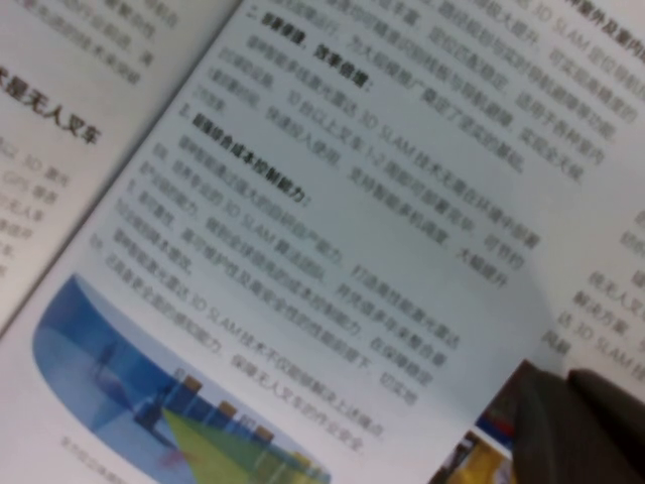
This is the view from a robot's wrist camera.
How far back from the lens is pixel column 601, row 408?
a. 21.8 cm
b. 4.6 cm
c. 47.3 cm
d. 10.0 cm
d. 10.0 cm
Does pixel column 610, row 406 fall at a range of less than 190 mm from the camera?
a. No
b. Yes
b. Yes
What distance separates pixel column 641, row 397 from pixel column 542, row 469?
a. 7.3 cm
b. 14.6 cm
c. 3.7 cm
c. 3.7 cm
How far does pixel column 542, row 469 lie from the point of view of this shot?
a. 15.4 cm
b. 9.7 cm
b. 9.7 cm
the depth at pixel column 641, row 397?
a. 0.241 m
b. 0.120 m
b. 0.120 m
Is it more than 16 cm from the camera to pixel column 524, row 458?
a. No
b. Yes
a. No
